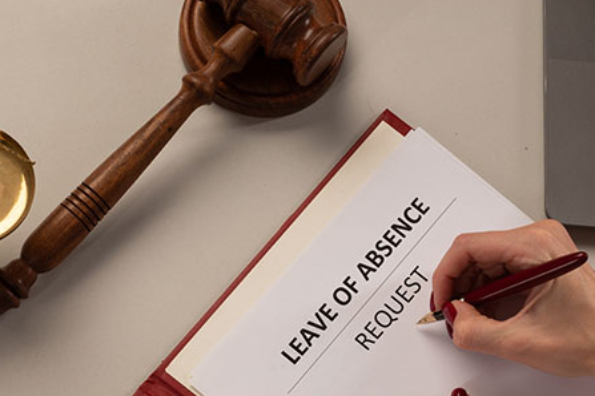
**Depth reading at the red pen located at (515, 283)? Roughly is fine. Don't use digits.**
eighty-one centimetres

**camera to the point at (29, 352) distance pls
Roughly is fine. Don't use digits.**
eighty-seven centimetres

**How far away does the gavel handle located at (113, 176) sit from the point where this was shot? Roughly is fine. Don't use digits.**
eighty-three centimetres

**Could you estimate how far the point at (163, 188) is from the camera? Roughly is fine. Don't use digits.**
eighty-eight centimetres

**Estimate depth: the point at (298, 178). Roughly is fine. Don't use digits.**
eighty-nine centimetres

